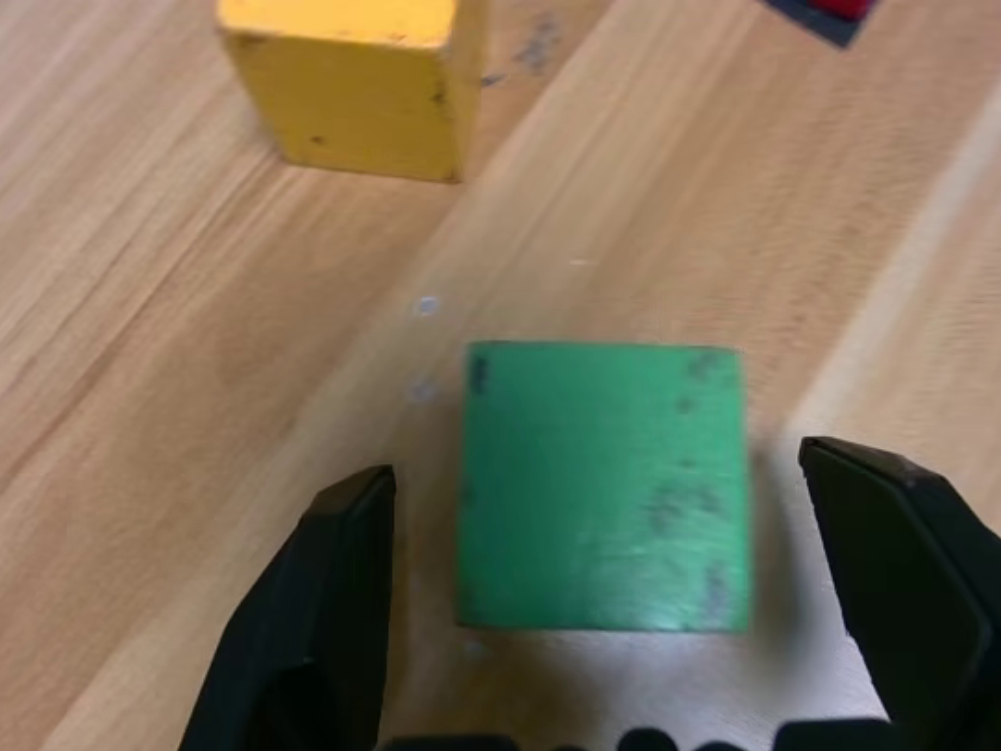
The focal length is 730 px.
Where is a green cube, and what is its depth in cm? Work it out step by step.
Location: (605, 485)
Edge pixels: (462, 484), (748, 489)
Span in pixels = sqrt((748 - 462)^2 + (489 - 484)^2) = 286 px
Physical span ≈ 4.2 cm
Depth = focal length * physical span / span in pixels = 730 * 4.2 / 286 = 10.7 cm
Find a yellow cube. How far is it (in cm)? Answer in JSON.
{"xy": [359, 76], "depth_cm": 12.4}
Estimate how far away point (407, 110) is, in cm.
13.1
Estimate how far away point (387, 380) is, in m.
0.145
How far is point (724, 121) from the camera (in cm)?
15.8
